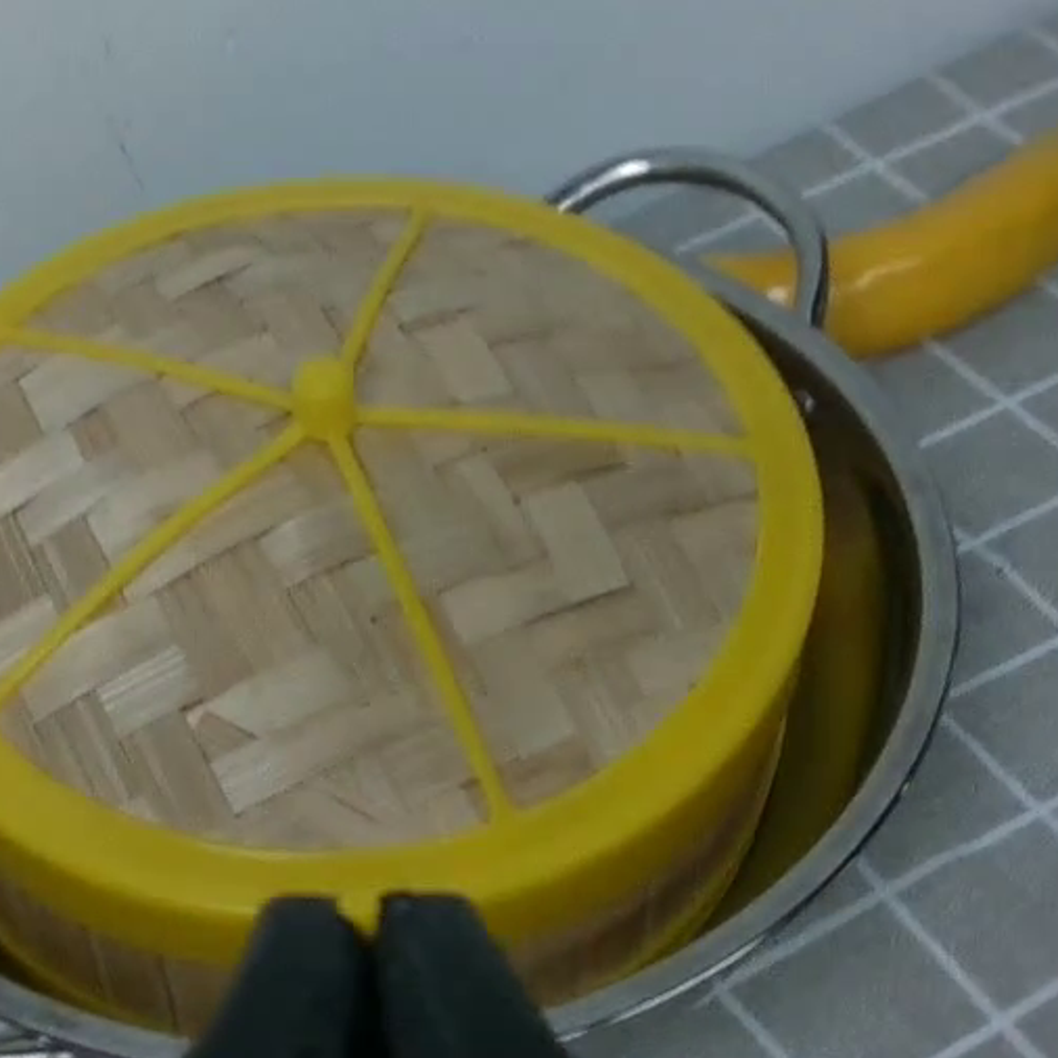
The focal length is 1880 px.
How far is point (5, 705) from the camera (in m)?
0.400
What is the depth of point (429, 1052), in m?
0.095
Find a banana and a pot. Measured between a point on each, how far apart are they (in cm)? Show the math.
Banana: at (937, 266), depth: about 57.8 cm
Pot: at (872, 674), depth: about 43.2 cm
Offset in the image plane: about 13.2 cm
Depth offset = 57.8 - 43.2 = 14.6 cm
Distance = sqrt(offset in the image plane^2 + depth offset^2) = sqrt(13.2^2 + 14.6^2) = 19.7 cm
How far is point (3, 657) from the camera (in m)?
0.407
